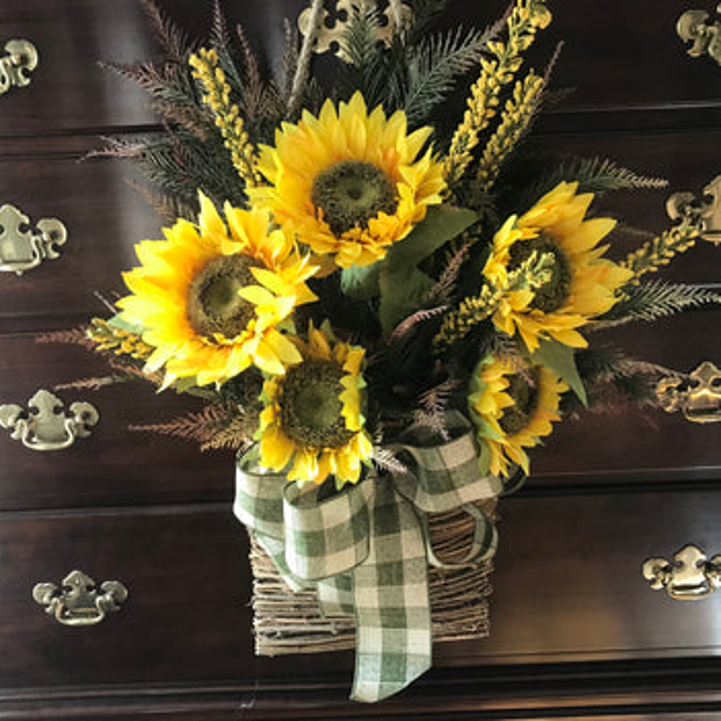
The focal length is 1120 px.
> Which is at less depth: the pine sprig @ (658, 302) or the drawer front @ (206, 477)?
pine sprig
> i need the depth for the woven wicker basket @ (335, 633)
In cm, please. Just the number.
112.9
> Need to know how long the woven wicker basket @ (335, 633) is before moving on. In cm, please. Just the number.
24.1
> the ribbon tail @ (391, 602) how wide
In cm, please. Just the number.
7.0
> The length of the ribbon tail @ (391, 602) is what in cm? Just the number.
19.7
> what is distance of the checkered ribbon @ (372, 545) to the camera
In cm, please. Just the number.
104.0
